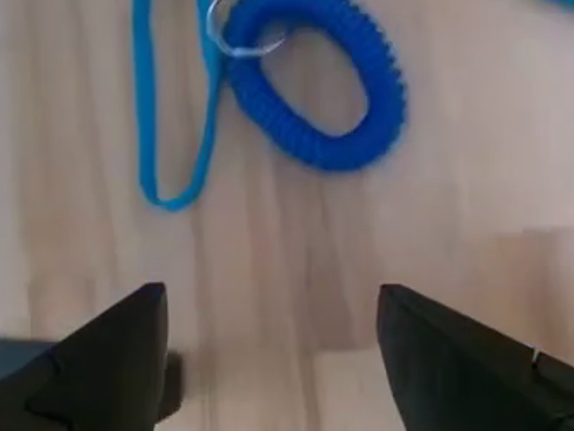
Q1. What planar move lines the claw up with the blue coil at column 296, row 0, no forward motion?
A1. 0.9 centimeters to the right and 5.9 centimeters up.

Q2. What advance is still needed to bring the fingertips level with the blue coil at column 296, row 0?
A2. Roughly 6.4 centimeters.

